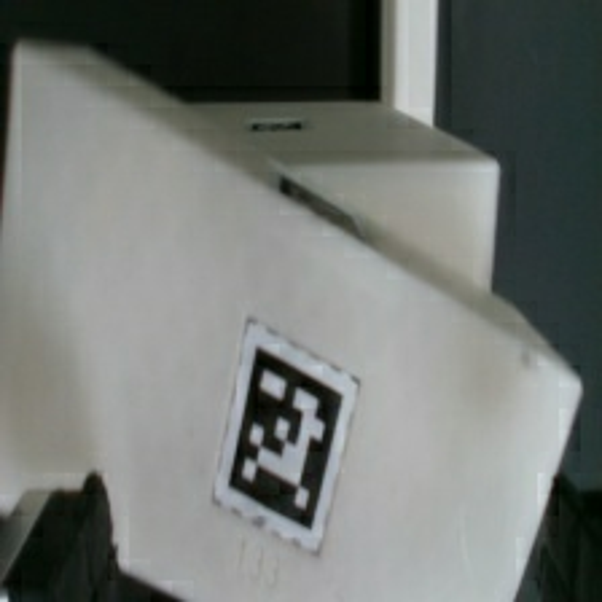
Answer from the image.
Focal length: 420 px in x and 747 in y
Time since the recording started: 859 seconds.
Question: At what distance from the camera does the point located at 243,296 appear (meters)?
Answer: 0.090

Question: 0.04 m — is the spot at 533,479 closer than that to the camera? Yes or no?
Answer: no

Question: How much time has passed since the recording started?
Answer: 859 seconds have passed since the recording started.

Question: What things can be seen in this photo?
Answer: There are pale box-like objects, a square black-and-white marker, a white vertical strip, a dark background and dark gripper parts at the bottom corners.

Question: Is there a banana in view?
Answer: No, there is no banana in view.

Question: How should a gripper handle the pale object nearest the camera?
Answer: Grip it gently by its opposite edges, keeping the fingers off its printed label.

